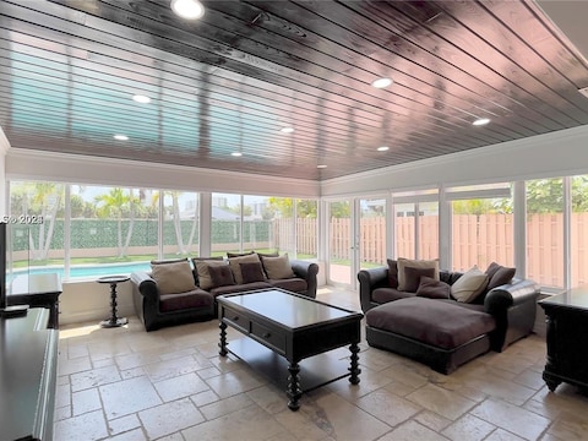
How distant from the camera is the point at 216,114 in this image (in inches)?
124

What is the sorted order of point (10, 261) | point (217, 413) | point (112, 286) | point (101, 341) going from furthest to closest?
point (112, 286)
point (101, 341)
point (10, 261)
point (217, 413)

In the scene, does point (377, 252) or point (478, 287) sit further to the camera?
point (377, 252)

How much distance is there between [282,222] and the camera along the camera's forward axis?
24.9 ft

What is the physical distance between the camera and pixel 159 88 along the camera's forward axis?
8.35 ft

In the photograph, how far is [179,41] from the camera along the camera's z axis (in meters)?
1.90

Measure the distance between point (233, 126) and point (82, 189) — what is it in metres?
3.08

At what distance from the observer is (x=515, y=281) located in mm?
4160

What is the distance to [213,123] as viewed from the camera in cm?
340

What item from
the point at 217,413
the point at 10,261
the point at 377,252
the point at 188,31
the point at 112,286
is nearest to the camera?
the point at 188,31

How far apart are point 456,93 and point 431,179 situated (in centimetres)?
281

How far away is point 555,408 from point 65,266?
5.77 metres

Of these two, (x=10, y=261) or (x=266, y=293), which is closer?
(x=10, y=261)

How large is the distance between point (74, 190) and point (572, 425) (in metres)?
6.15

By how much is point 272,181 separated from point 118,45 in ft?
16.1

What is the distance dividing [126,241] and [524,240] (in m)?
5.93

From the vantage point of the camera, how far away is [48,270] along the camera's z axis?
4.70 m

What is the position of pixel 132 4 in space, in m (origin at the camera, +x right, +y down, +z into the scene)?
(-0.77, -1.03, 1.57)

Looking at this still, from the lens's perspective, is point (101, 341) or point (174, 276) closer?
point (101, 341)

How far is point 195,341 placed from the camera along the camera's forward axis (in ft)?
12.8

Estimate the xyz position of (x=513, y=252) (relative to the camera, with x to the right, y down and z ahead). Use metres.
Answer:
(2.92, 0.43, 4.65)

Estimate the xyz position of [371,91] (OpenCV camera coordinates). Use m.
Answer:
(0.61, -1.02, 2.69)

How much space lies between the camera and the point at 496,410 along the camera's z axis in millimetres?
2548
